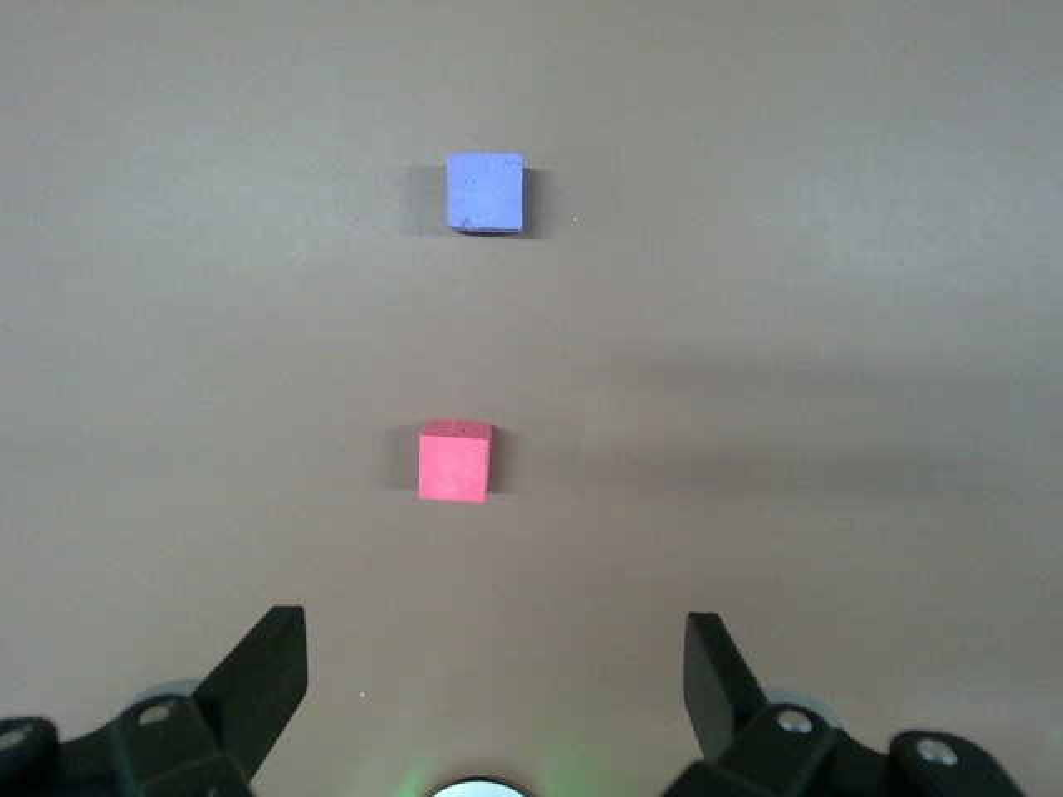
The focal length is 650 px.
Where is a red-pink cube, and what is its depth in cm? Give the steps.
Location: (454, 462)
Endpoints: (455, 420), (455, 502)
Size in the image = 502 − 420 = 82 px
Physical size ≈ 7.6 cm
Distance from the camera = focal length × physical size ÷ size in the image = 650 × 7.6 ÷ 82 = 60.2 cm
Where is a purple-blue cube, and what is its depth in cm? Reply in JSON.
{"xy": [484, 195], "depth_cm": 52.5}
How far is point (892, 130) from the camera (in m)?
0.576
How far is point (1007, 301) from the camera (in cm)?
61.0
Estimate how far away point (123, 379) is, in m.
0.607
